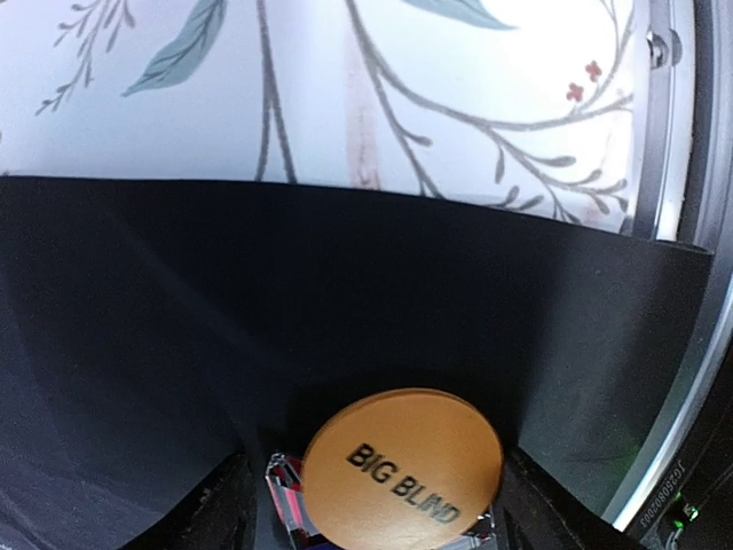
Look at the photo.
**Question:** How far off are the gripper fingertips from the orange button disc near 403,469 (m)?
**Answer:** 0.018 metres

